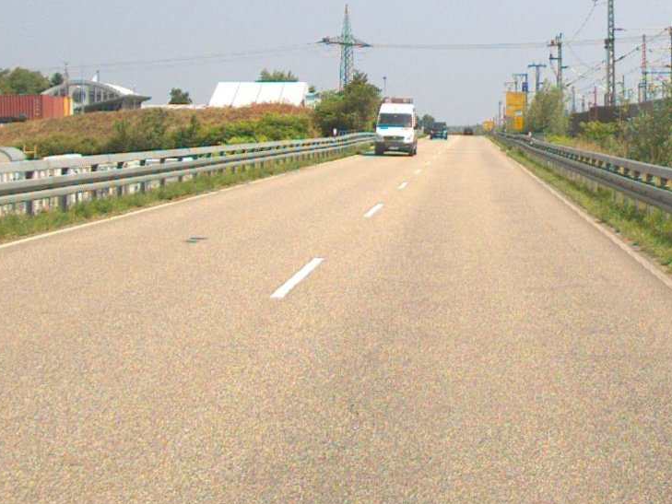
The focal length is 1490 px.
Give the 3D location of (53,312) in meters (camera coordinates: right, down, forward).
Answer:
(-2.22, 0.45, 12.23)

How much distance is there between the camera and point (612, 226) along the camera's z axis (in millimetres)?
23350

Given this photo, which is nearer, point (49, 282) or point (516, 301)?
point (516, 301)

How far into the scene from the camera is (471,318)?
12073 mm

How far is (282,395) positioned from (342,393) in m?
0.34

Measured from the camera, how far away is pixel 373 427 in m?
7.67

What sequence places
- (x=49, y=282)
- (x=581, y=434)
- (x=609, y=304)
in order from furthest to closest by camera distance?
(x=49, y=282) > (x=609, y=304) > (x=581, y=434)

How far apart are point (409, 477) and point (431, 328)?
480cm

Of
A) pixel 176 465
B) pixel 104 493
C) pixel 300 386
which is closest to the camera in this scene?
pixel 104 493

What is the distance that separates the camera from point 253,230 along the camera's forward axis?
849 inches

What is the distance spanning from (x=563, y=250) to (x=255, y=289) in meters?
5.84

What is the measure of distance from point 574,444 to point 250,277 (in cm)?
813

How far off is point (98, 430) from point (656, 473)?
2792 mm

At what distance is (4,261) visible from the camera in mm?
16610

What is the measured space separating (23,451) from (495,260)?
10.5m

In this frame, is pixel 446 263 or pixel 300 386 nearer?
pixel 300 386

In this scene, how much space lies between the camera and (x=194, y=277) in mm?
15007

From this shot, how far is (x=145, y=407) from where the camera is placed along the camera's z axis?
817cm

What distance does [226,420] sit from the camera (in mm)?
7807

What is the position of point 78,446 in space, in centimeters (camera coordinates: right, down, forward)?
(-118, 85, 714)

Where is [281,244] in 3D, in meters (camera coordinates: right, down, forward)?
(-0.68, -0.09, 18.99)

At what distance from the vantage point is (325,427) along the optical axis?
304 inches
